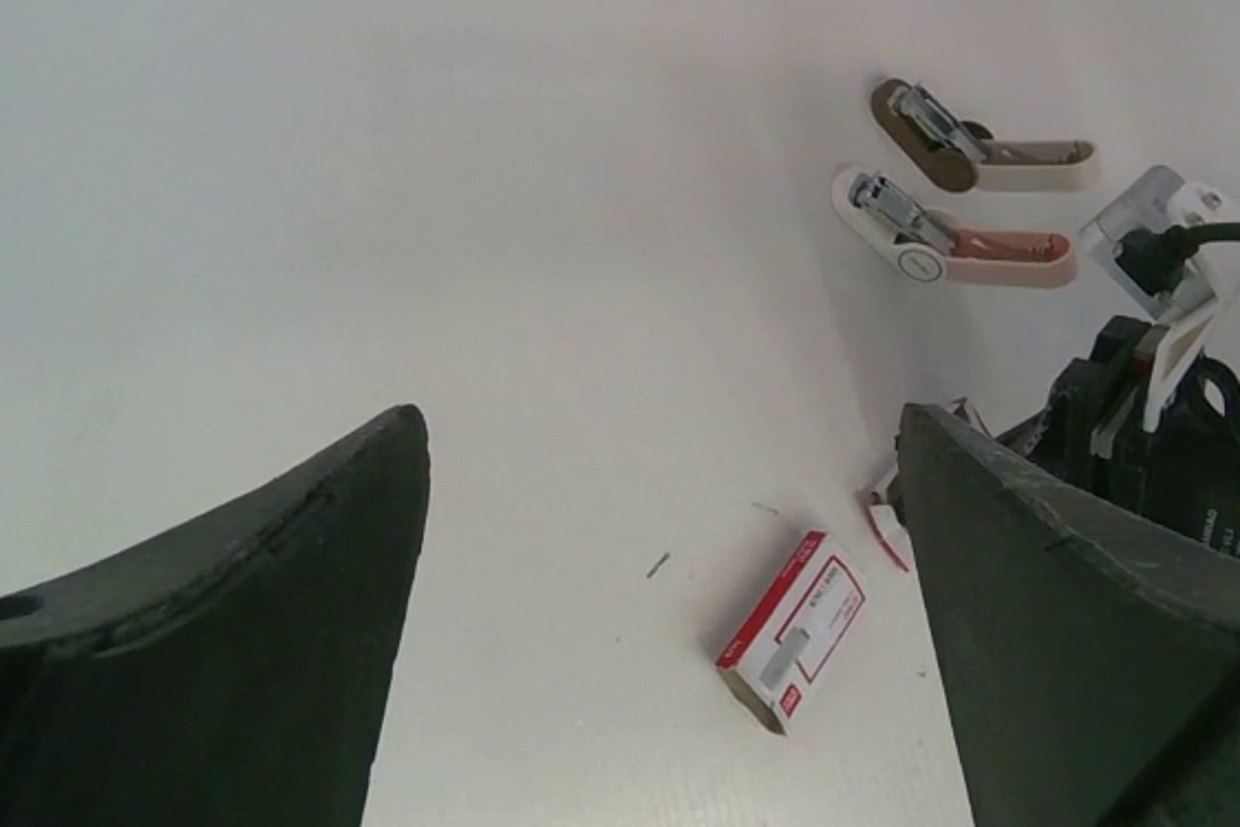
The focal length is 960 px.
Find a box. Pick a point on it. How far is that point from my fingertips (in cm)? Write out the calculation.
Where the fingertips would meet: pixel (662, 428), depth ≈ 14.9 cm
Box: pixel (775, 660), depth ≈ 34.7 cm
Forward = object depth - fingertip depth = 34.7 - 14.9 = 19.8 cm
Right of the fingertips ≈ 3.8 cm
Down from the fingertips ≈ 10.8 cm
Total distance = sqrt(forward^2 + right^2 + down^2) = sqrt(19.8^2 + 3.8^2 + 10.8^2) = 22.9 cm
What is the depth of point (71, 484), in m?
0.272
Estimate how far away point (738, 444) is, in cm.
38.4
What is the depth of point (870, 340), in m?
0.432
